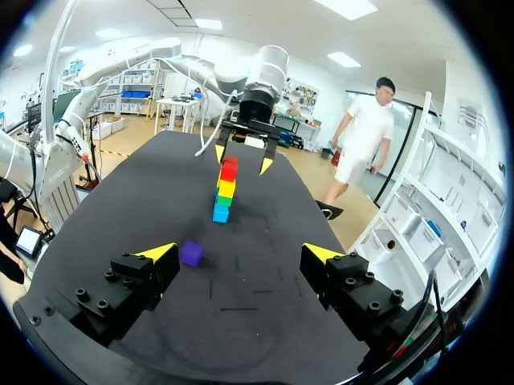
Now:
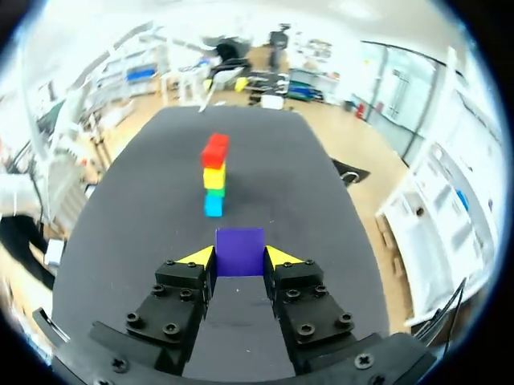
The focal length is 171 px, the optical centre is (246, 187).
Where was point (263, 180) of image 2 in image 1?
[257, 201]
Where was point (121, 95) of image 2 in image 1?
[114, 109]
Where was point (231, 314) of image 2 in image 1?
[240, 301]
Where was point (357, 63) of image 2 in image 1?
[339, 112]
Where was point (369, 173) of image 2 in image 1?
[341, 211]
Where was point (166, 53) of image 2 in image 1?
[164, 79]
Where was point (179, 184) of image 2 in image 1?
[186, 194]
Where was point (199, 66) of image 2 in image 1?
[192, 99]
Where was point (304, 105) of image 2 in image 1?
[284, 150]
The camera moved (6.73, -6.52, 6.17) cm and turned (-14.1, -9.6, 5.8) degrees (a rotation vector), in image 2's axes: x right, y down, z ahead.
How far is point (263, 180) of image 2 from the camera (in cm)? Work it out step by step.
Match in image 1: (257, 201)
Lens distortion: small
With the camera's turn undone = (257, 201) rotated by (14.1, 9.6, -5.8) degrees = (286, 156)
Shift in y = 156 - 180 = -24 px
Pixels from centre = 156 - 187 = -31 px
Depth = (focal length × move down - pixels from centre × move ahead) / shift = (171 × (-6.52) - (-31) × 6.17) / (-24) = (-1114.92 - (-191.27)) / (-24) = -923.65 / (-24) = 38.5 cm
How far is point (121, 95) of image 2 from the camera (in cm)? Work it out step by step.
Match in image 1: (114, 109)
Lens distortion: too large to triangulate
Depth by eye ≈ 347.7 cm
